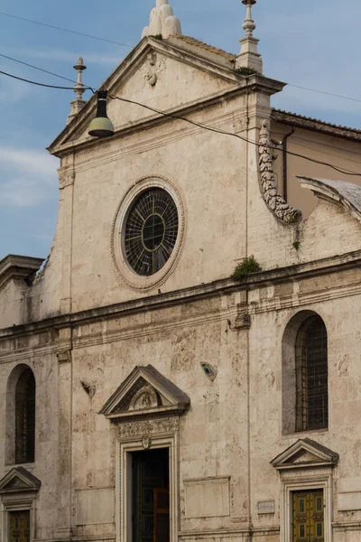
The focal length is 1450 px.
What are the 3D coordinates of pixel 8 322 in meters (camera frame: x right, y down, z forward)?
(-4.33, 1.31, 36.62)

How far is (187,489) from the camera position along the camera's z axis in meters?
30.4

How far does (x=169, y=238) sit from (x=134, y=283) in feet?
4.49

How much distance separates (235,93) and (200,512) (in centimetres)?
880

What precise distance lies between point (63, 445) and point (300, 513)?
25.4 feet

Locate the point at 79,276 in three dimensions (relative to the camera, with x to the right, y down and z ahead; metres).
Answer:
(-2.40, 0.14, 34.62)

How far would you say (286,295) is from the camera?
2884 cm

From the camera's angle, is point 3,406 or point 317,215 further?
point 3,406

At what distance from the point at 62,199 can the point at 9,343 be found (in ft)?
12.8

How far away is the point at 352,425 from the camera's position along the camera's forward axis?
89.0ft

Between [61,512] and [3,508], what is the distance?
7.24 feet

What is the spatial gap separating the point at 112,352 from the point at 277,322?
210 inches

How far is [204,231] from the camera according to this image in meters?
31.2

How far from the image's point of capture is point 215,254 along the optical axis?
30.8 metres

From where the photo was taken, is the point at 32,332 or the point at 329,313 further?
the point at 32,332

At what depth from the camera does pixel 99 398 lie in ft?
109

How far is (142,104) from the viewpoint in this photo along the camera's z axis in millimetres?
33500

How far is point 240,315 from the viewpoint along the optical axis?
29.7 metres

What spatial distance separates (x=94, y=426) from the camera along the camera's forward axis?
1304 inches

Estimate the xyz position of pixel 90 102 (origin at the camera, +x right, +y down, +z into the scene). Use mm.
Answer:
(-2148, -4026, 34750)

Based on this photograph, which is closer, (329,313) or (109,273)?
(329,313)
